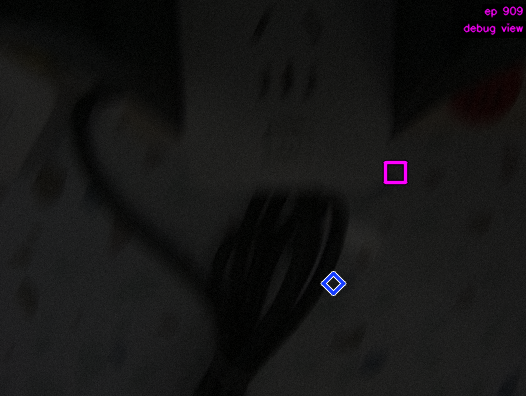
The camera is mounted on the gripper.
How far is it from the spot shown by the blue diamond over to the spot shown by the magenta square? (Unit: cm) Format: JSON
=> {"result_cm": 7}
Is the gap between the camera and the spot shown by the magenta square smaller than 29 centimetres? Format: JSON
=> {"result": true}
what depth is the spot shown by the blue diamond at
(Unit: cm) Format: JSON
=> {"result_cm": 23}
